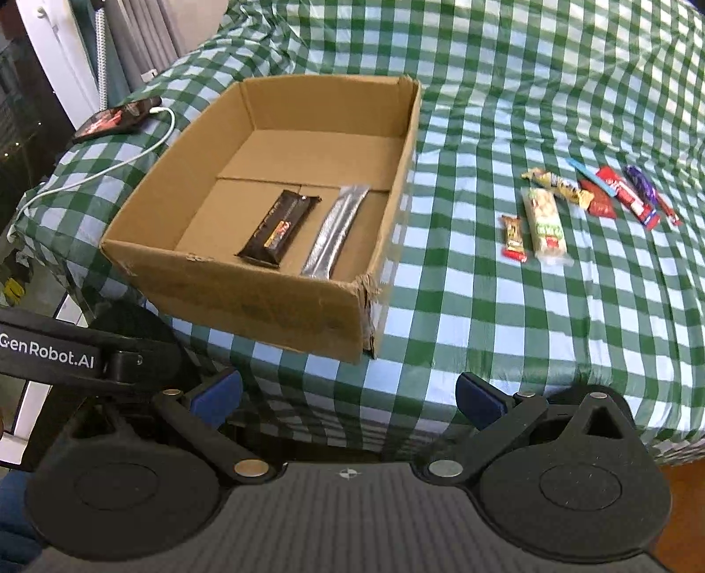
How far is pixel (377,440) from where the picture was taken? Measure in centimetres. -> 45.1
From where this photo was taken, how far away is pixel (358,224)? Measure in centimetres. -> 37.5
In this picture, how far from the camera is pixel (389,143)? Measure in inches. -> 18.0
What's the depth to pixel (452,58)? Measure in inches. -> 20.8
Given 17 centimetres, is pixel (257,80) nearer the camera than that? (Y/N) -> N.
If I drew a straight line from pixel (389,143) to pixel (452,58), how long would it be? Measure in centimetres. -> 31.0
